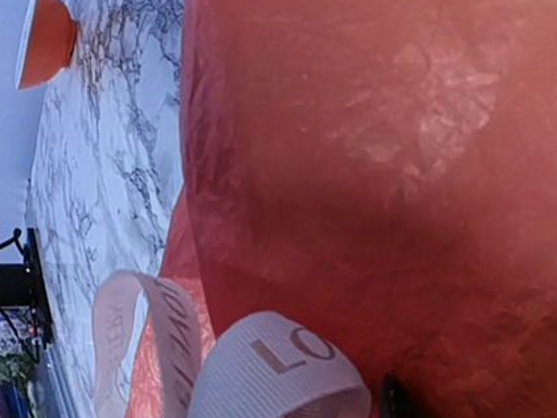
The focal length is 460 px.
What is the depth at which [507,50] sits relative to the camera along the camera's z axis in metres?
0.07

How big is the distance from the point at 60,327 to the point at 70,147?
0.20m

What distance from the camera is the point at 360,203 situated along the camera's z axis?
0.09m

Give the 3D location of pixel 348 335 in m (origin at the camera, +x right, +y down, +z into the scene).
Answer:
(0.015, 0.028, 0.098)

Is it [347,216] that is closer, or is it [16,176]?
[347,216]

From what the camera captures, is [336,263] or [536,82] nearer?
[536,82]

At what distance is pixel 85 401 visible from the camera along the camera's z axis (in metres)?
0.38

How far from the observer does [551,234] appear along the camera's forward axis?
0.06m

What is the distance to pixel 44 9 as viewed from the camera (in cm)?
39.8

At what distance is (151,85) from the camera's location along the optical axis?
239 mm

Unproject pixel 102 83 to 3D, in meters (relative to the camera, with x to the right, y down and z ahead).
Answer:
(-0.137, -0.094, 0.326)

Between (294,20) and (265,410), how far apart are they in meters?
0.09

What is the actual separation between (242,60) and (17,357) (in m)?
0.85

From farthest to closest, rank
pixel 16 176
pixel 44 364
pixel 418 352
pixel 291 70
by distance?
pixel 16 176
pixel 44 364
pixel 291 70
pixel 418 352

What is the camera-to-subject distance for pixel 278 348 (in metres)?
0.08

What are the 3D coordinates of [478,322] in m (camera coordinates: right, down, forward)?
(0.035, 0.021, 0.074)

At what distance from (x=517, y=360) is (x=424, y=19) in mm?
66

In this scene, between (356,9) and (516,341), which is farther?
(356,9)

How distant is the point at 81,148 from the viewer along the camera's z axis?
374 mm

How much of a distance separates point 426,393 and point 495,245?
0.112 ft

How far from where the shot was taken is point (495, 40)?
71mm

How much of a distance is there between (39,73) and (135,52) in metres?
0.23

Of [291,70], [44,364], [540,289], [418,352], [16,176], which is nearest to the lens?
[540,289]
